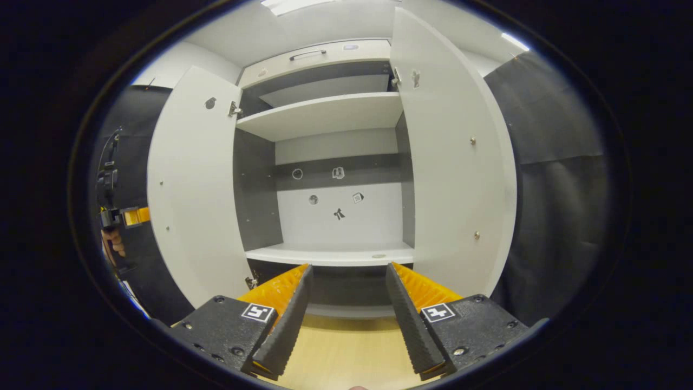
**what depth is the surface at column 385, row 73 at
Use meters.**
0.358

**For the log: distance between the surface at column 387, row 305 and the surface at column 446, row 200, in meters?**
0.397

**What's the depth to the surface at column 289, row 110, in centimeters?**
35.3

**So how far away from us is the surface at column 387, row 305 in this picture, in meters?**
0.390

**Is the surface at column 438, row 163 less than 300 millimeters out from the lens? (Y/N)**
Y.

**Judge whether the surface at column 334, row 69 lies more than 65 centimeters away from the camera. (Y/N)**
N.

